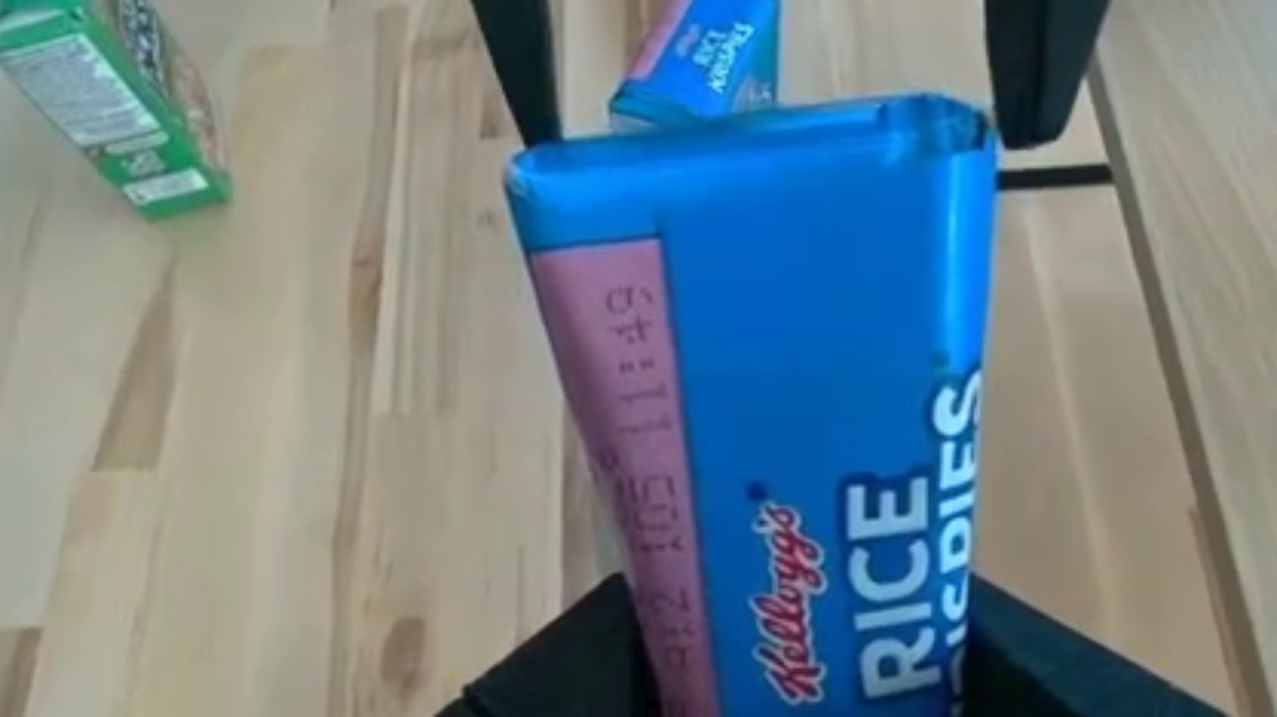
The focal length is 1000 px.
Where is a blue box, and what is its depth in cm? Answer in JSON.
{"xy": [702, 78], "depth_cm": 36.0}
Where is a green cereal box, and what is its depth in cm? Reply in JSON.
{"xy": [84, 47], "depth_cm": 39.6}
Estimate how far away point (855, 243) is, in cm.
7.1
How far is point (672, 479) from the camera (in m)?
0.079
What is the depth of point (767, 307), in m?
0.073
